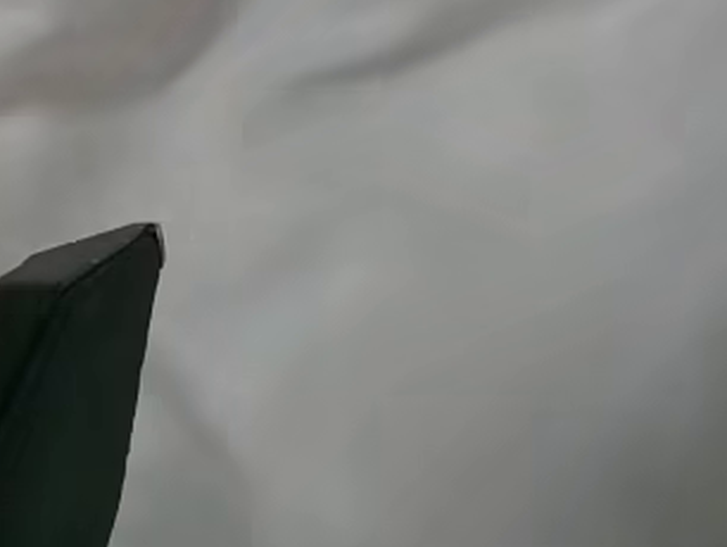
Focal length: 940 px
The z-distance from the camera to the surface at column 621, row 86 is 175 mm.
The real-world distance between the surface at column 497, row 120 and the surface at column 210, row 127 is approximately 56 mm.
From the viewpoint of this photo, the surface at column 500, row 186 is 172 mm away.
